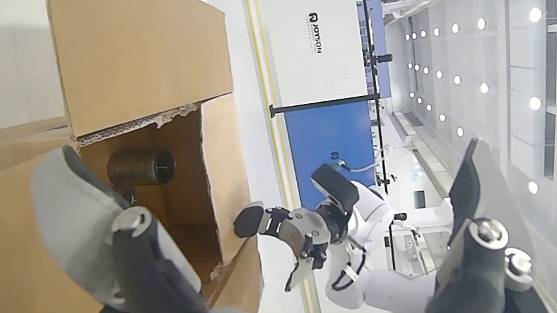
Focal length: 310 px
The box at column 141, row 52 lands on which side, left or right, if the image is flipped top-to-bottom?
Left.

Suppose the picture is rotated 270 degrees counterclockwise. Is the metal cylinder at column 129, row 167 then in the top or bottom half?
Top.

